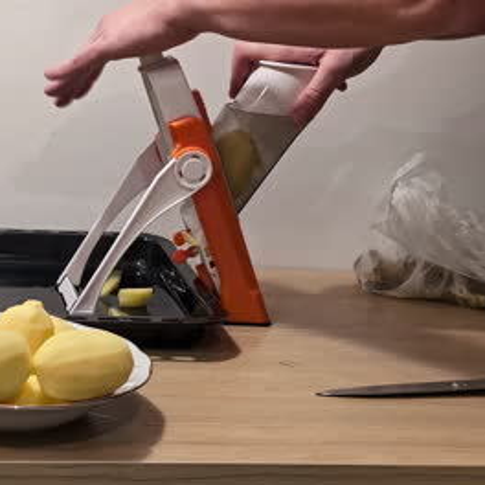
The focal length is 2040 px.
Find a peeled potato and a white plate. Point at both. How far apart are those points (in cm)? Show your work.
Peeled potato: at (83, 364), depth ≈ 163.1 cm
White plate: at (4, 410), depth ≈ 162.4 cm
Offset across the image ≈ 7.2 cm
Depth offset = 163.1 - 162.4 = 0.7 cm
Distance = √(offset across the image² + depth offset²) = √(7.2² + 0.7²) = 7.2 cm
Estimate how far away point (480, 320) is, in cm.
212.9
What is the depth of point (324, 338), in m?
2.003
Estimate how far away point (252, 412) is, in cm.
177.4
